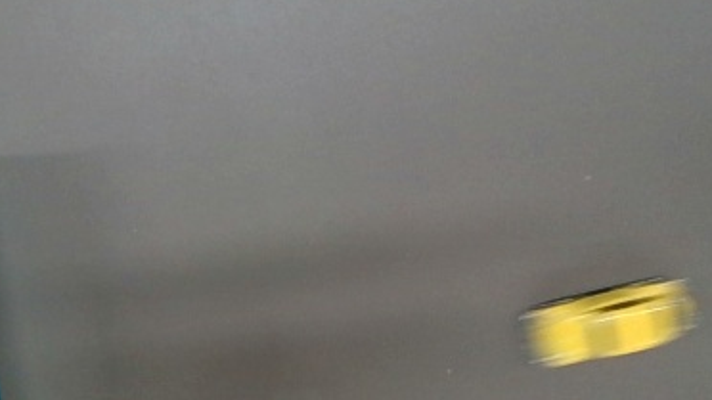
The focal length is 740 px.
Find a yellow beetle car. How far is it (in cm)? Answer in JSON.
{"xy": [638, 316], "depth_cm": 54.3}
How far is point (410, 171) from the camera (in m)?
0.558
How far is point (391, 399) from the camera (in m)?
0.585
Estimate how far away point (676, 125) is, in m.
0.546
